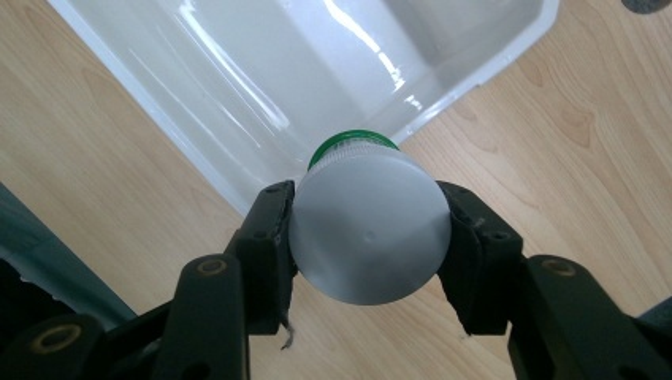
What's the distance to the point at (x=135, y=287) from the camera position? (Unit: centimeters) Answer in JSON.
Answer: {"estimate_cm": 31.7}
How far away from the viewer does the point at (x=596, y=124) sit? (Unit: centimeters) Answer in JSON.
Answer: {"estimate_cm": 28.0}
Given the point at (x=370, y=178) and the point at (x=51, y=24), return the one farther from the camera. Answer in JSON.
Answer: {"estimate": "point at (x=51, y=24)"}
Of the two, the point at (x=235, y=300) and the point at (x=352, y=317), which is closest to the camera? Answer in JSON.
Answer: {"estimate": "point at (x=235, y=300)"}
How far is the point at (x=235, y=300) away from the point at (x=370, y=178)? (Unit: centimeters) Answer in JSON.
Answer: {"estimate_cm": 4.2}
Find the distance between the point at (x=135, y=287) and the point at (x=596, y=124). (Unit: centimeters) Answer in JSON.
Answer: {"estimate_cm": 42.6}
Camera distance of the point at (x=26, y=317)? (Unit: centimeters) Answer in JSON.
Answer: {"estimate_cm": 32.2}
